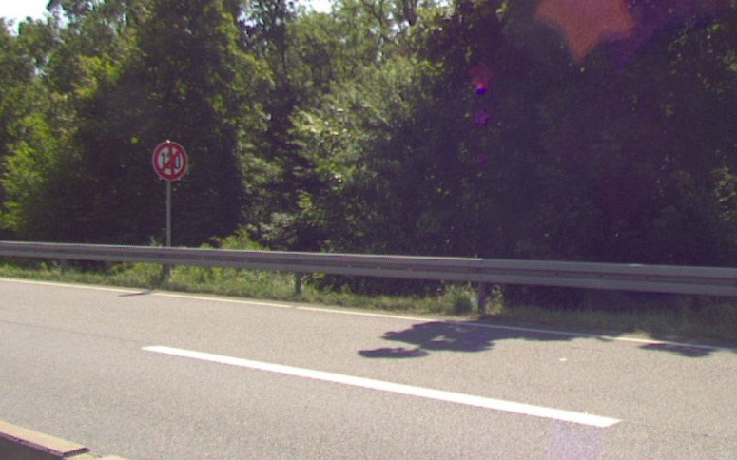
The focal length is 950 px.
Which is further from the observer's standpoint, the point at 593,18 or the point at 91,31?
the point at 91,31

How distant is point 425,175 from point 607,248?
386 centimetres

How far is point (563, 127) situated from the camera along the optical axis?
16.3m

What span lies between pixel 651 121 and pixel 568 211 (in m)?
2.17

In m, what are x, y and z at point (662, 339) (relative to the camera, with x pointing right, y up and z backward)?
(3.30, -1.20, -10.38)

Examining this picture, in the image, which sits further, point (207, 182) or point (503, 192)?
point (207, 182)

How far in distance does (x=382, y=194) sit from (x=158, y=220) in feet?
39.5

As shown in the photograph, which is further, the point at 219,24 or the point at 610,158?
the point at 219,24

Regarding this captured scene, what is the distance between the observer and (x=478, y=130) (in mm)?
18404

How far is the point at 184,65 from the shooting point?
30627 millimetres

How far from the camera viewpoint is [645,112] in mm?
16286

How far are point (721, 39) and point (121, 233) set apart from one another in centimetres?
1878

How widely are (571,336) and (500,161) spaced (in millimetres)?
7818

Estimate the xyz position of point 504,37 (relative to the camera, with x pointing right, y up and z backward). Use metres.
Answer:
(2.55, 3.50, -17.47)

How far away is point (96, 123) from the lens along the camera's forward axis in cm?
3050

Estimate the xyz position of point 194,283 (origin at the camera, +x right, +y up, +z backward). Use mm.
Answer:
(-3749, -1140, -21373)

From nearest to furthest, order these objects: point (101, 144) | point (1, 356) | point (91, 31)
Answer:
point (1, 356)
point (101, 144)
point (91, 31)

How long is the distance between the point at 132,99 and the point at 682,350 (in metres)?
23.1

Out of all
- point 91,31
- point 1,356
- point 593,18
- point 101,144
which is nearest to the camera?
point 1,356

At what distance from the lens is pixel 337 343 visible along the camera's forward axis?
10.9 m

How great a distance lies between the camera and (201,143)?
97.9ft

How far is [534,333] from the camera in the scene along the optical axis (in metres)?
11.2

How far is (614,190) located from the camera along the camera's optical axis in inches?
747
